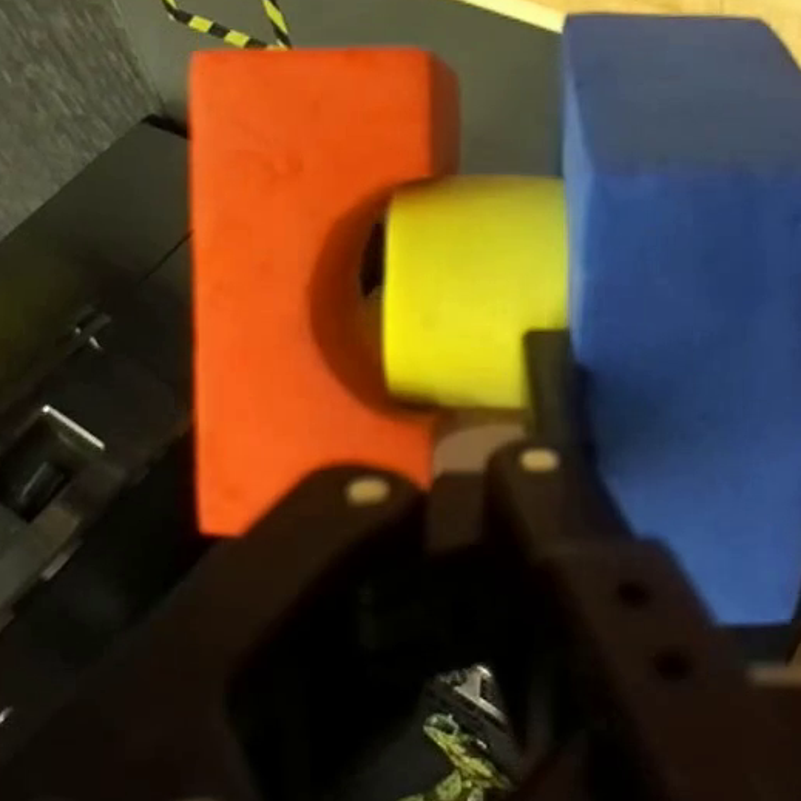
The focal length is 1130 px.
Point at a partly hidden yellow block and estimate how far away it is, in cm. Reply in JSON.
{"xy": [477, 252], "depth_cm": 16.7}
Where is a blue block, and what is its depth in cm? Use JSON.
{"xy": [718, 179], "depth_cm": 14.1}
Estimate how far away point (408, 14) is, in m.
2.406
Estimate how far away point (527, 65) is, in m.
2.277
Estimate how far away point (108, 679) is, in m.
0.091
